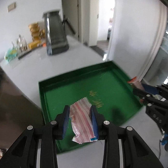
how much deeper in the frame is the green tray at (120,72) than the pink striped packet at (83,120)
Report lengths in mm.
199
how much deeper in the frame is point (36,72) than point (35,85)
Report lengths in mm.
48
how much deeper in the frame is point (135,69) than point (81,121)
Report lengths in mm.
979
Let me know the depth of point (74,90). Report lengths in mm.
249
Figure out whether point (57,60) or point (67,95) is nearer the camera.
point (67,95)
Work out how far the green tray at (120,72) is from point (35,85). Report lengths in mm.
333
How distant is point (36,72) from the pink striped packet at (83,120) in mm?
312
